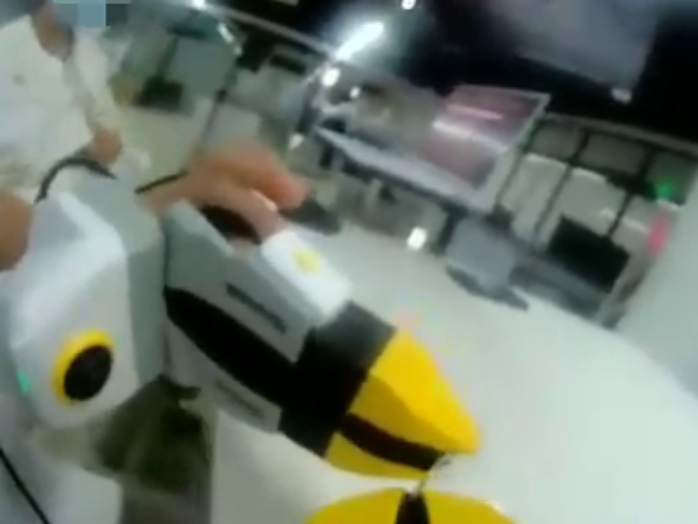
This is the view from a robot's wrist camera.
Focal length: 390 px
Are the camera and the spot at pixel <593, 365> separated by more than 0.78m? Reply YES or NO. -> NO
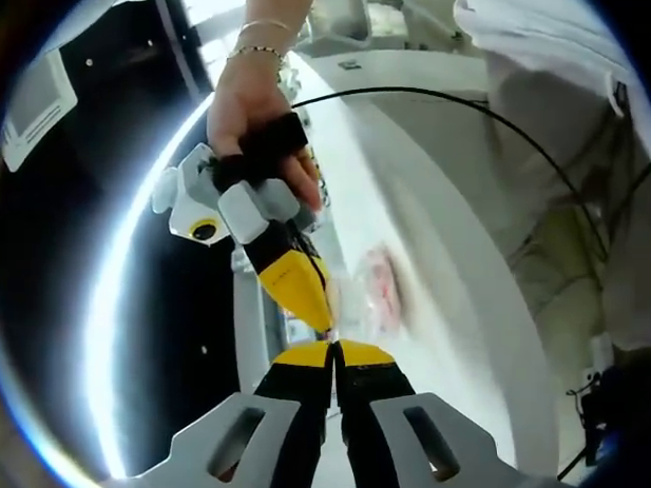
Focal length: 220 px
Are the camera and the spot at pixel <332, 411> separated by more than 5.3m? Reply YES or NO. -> NO
